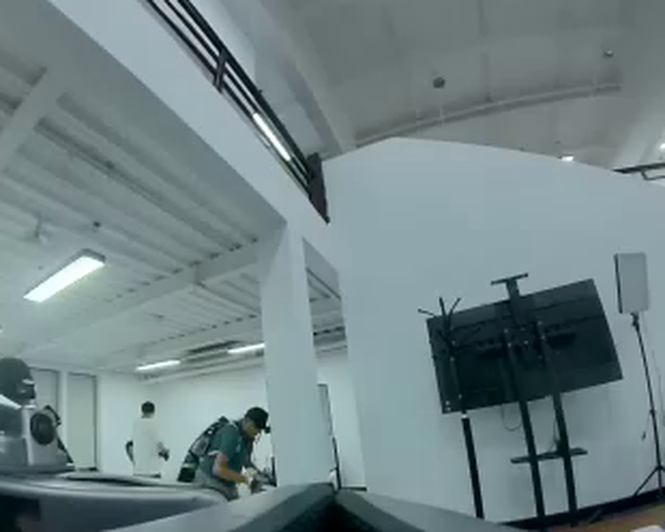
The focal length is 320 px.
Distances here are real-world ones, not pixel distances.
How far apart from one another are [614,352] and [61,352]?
6.56 m

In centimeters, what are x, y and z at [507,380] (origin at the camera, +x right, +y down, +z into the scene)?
(110.0, 68.7, 178.4)

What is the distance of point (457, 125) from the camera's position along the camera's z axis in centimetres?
573.0

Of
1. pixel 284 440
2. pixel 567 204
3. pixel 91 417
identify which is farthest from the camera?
pixel 91 417

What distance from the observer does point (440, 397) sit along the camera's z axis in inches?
76.89

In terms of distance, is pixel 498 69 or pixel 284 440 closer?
pixel 284 440

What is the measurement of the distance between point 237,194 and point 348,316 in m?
1.37

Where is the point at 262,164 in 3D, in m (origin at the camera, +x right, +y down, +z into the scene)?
(-0.409, -0.610, 1.916)

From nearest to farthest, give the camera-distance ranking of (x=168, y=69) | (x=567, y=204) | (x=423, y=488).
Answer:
1. (x=168, y=69)
2. (x=423, y=488)
3. (x=567, y=204)

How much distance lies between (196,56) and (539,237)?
2675 mm

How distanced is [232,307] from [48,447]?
3862 mm

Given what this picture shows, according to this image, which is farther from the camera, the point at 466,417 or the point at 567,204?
the point at 567,204

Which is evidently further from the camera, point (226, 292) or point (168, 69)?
point (226, 292)

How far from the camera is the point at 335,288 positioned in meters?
3.17

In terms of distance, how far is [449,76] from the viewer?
4.86 metres

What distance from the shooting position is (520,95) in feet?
16.75

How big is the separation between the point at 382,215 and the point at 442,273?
75.5cm

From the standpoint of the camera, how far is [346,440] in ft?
13.19

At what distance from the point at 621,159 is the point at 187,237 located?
828.4 centimetres

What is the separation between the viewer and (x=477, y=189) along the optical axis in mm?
2607

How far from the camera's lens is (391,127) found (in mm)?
5798

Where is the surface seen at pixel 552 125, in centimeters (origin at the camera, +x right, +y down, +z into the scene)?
(424.4, -291.9, 559.1)

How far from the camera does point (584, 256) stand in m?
2.08
